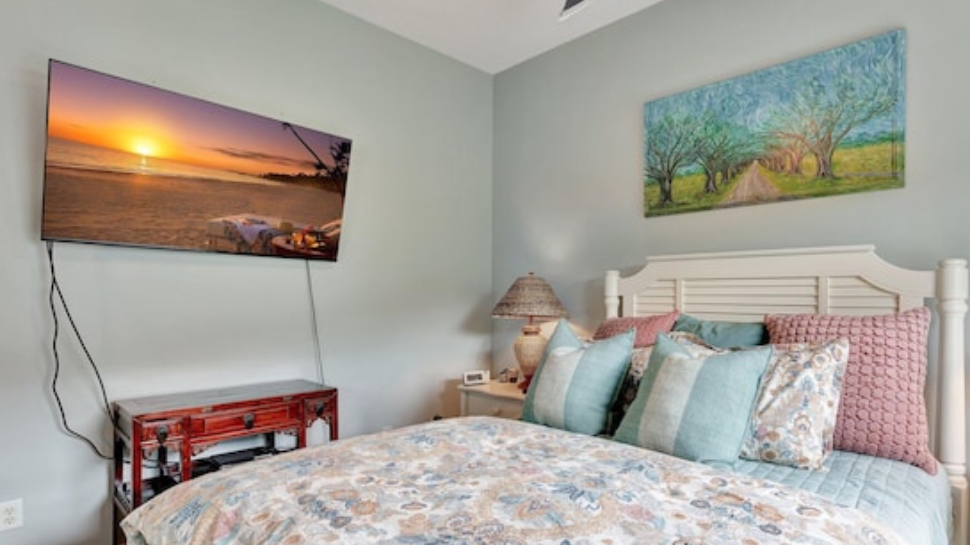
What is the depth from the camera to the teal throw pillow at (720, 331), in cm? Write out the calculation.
Opposite edges: (672, 328), (767, 338)
True size across the line of sight ~ 38.7 cm
Apparent size = sqrt((767 - 672)**2 + (338 - 328)**2) = 96 px
Focal length ~ 500 px
Depth = focal length * true size / apparent size = 500 * 38.7 / 96 = 201.6 cm
